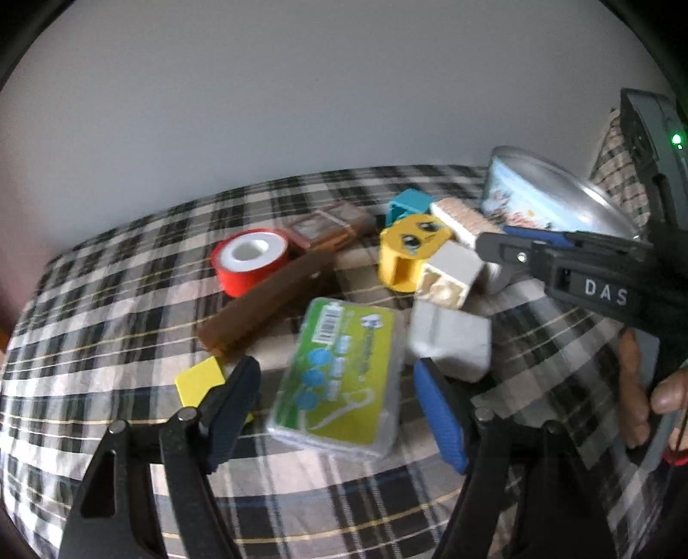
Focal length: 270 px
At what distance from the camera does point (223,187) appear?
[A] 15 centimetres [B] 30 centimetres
[B] 30 centimetres
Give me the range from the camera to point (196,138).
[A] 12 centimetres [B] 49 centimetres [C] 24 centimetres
[C] 24 centimetres
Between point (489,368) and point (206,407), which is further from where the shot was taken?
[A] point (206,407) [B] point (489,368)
[B] point (489,368)
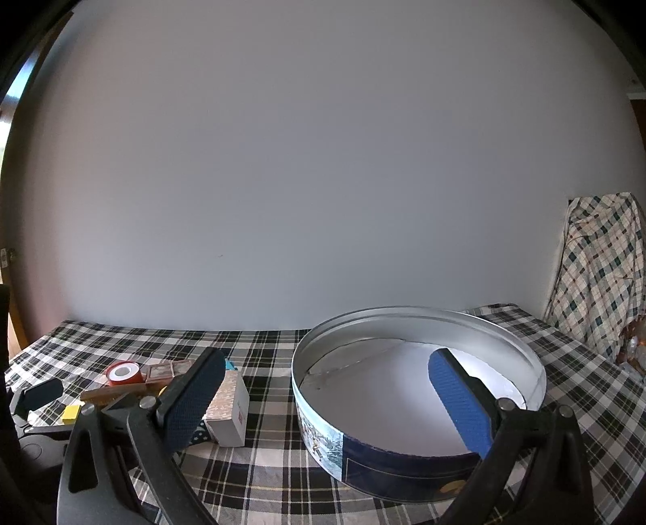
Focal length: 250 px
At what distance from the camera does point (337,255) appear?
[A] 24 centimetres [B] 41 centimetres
[B] 41 centimetres
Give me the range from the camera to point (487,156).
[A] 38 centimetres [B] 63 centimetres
[A] 38 centimetres
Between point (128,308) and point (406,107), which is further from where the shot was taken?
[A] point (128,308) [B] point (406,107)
[A] point (128,308)
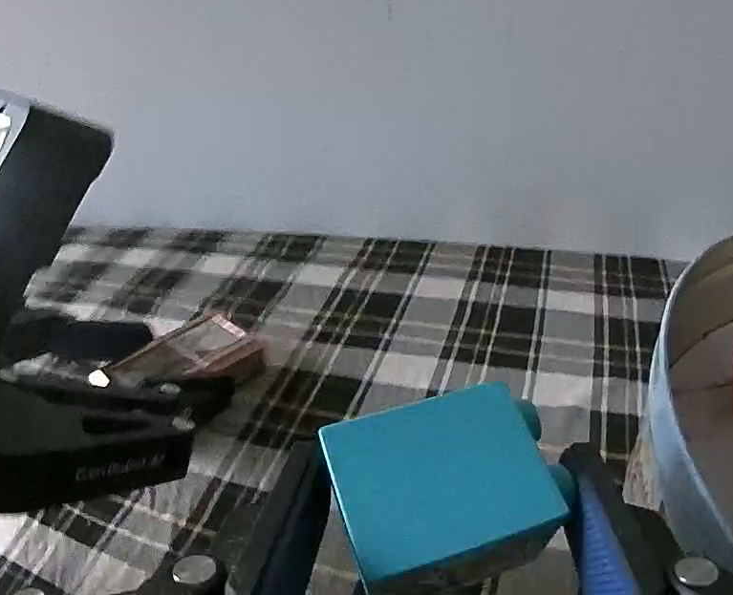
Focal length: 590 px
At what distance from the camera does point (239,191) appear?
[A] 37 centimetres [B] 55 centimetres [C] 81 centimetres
[A] 37 centimetres
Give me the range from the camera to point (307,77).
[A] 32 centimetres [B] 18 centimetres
[A] 32 centimetres
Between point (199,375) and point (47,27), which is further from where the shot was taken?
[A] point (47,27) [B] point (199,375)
[A] point (47,27)
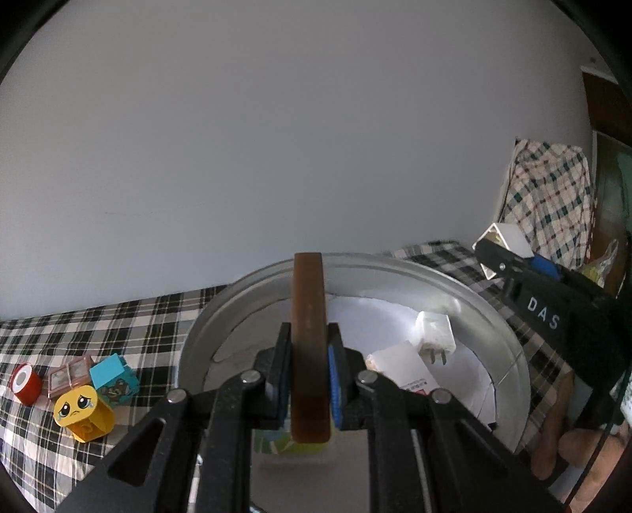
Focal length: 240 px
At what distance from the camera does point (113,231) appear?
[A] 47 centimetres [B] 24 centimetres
[B] 24 centimetres
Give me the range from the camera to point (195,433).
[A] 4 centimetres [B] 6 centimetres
[B] 6 centimetres
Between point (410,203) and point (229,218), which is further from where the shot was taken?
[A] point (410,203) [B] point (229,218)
[A] point (410,203)
